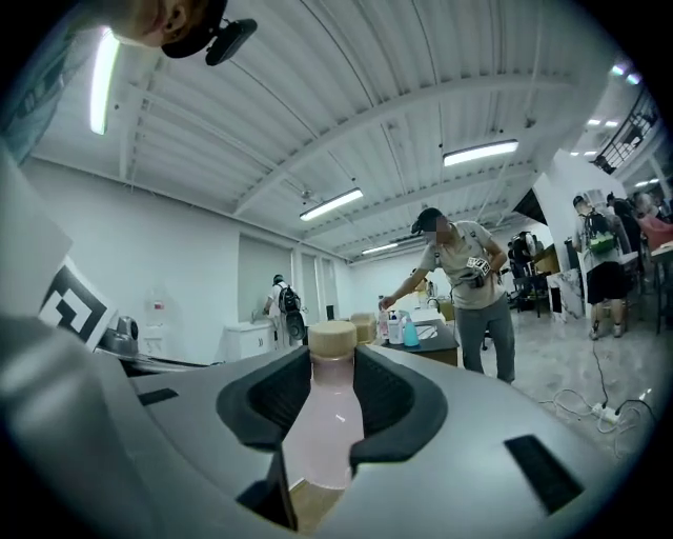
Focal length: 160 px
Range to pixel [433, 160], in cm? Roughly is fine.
I'd say 199 centimetres.
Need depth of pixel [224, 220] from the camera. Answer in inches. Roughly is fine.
About 101 inches from the camera.
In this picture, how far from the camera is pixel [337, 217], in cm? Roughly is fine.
I'd say 353 centimetres.
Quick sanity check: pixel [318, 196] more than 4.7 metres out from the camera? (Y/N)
N.
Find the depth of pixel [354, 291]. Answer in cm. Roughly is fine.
Close to 547 centimetres.
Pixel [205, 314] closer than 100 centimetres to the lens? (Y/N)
N.
